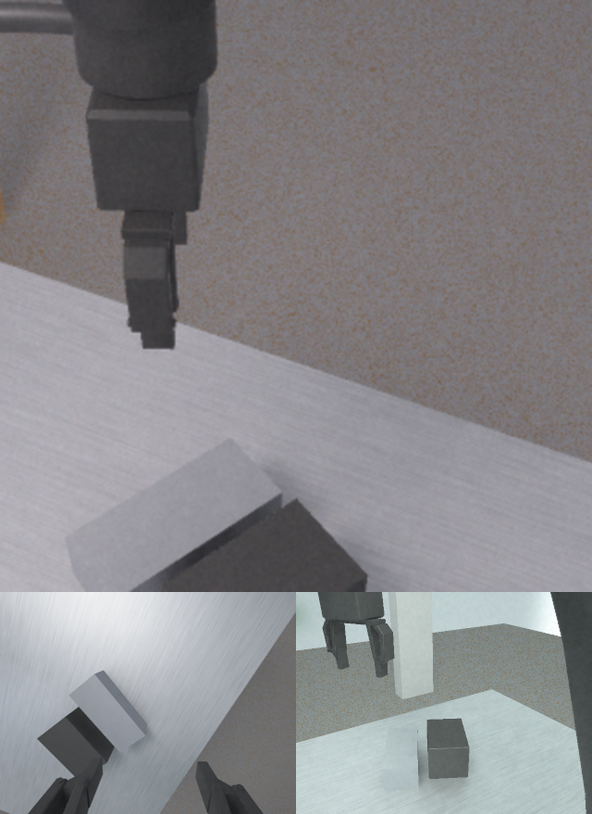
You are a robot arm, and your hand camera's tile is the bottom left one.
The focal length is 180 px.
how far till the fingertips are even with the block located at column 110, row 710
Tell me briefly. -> 11.8 cm or so.
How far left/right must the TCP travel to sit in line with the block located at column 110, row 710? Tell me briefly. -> Best guess: 6.0 cm to the left.
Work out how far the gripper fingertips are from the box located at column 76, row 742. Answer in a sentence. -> That's about 15.5 cm.
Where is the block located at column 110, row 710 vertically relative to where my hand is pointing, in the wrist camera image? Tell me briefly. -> Estimate: 0.6 cm up.
